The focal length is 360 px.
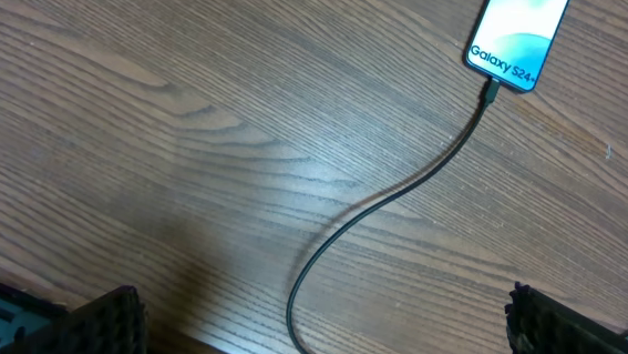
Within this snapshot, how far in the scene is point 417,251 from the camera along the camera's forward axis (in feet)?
1.086

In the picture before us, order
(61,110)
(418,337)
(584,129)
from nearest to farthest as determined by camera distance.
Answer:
(61,110)
(418,337)
(584,129)

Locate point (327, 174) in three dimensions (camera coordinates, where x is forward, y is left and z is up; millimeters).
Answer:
(321, -12, 2)

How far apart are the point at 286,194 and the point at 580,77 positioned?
0.314m

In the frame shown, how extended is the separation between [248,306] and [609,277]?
1.177 feet

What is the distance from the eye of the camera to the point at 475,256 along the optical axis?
0.338m

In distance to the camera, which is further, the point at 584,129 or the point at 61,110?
the point at 584,129

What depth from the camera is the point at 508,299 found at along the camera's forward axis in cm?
34.2

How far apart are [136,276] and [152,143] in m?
0.112

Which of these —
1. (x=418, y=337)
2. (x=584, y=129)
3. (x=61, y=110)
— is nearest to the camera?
(x=61, y=110)

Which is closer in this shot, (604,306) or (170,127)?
(170,127)

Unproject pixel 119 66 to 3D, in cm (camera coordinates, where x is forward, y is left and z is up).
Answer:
(29.9, 16.2, 9.2)

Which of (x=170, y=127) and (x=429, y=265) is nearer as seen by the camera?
(x=170, y=127)

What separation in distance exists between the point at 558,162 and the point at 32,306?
47.2cm

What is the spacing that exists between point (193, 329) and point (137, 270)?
0.068m

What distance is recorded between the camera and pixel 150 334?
0.300 m

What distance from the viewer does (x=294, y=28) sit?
0.318 m

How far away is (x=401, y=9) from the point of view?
0.331m

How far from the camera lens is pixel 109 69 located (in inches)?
11.75

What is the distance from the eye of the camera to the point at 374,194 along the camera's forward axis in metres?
0.326

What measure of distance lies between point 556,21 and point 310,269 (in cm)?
33.0

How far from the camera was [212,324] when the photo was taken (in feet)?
1.008

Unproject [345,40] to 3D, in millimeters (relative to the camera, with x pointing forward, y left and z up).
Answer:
(324, -28, 122)
